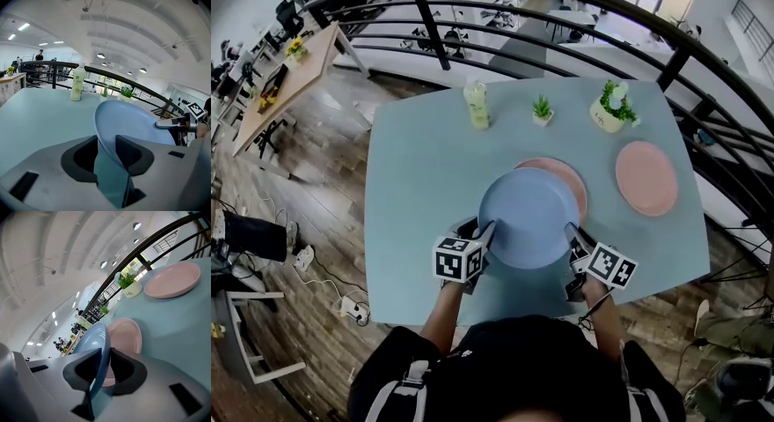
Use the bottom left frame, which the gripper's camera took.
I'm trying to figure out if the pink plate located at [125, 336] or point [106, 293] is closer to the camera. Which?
pink plate located at [125, 336]
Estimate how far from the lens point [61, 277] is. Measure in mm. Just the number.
2810
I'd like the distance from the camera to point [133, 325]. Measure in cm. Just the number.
18.8
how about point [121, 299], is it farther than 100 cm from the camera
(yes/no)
No
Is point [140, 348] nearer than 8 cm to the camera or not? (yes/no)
No
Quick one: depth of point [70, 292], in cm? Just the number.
297.2
